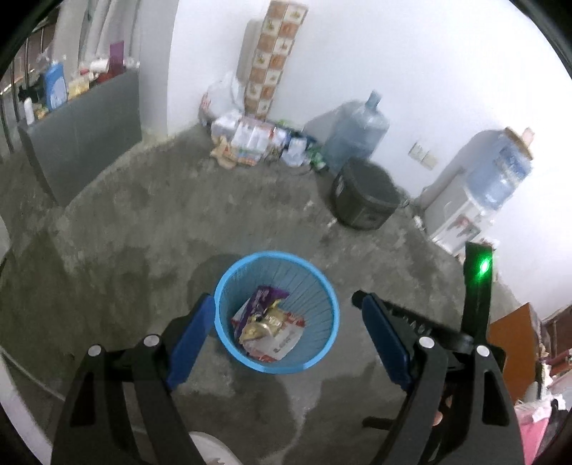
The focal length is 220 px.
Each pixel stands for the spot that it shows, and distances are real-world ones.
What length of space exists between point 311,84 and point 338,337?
1.22 meters

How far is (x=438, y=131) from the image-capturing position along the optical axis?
34.22 inches

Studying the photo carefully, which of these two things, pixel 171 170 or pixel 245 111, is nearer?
pixel 171 170

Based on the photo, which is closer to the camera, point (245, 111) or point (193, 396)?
point (193, 396)

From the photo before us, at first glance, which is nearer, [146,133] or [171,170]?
[171,170]

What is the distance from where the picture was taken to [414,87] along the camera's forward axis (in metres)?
0.77

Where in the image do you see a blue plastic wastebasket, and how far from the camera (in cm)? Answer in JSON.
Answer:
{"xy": [324, 286], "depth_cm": 48.2}

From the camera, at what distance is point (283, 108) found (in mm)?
1170

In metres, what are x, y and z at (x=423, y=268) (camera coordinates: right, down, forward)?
(0.681, 0.135, 0.936)

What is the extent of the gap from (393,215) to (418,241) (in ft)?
0.66

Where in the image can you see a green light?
(482, 266)

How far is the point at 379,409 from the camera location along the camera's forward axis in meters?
0.52

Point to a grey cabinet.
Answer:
(82, 132)

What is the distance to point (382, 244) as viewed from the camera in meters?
0.93

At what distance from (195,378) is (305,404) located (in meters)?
0.31

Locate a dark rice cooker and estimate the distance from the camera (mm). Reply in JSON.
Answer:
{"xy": [365, 195], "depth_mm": 764}

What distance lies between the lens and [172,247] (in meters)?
0.64

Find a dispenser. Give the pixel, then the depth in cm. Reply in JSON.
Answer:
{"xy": [464, 210], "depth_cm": 85.7}

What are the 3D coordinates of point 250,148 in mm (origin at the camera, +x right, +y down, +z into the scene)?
(-165, -421, 933)

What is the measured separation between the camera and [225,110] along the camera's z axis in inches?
39.25

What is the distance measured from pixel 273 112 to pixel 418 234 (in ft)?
3.71

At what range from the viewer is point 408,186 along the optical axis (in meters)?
1.20
